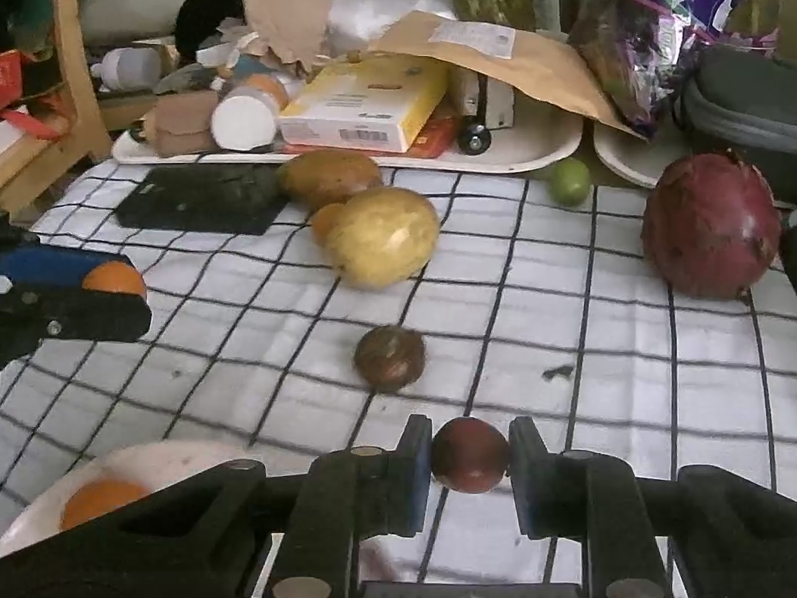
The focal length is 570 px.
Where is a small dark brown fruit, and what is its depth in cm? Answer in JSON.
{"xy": [470, 454], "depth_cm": 13.5}
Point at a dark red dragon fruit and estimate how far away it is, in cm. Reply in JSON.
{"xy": [711, 225], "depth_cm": 25.5}
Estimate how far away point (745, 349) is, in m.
0.26
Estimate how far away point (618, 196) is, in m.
0.36
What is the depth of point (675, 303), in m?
0.29
